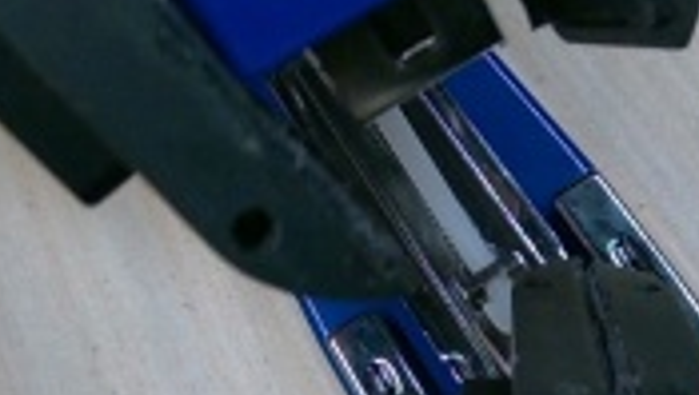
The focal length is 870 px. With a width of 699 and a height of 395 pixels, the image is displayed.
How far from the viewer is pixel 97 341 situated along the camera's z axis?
6.69 inches

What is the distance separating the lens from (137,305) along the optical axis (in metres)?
0.17

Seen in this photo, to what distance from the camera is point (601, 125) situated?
163mm

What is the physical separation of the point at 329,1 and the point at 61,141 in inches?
0.81

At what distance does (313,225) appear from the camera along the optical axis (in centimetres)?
6.3

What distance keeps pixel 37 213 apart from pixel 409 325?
0.280 feet

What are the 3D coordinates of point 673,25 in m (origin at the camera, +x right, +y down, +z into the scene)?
(0.026, -0.014, 0.067)

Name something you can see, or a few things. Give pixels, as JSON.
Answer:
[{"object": "metal staple channel", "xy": [465, 225]}]

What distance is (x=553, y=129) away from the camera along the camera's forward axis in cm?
15.3

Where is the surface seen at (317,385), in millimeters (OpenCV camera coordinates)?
(-5, 33, 156)

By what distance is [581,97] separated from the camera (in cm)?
16.6

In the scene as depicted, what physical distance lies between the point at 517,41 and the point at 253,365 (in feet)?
0.27

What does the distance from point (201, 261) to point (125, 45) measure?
4.56 inches

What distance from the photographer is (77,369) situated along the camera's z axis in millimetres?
169

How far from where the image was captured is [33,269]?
180 mm
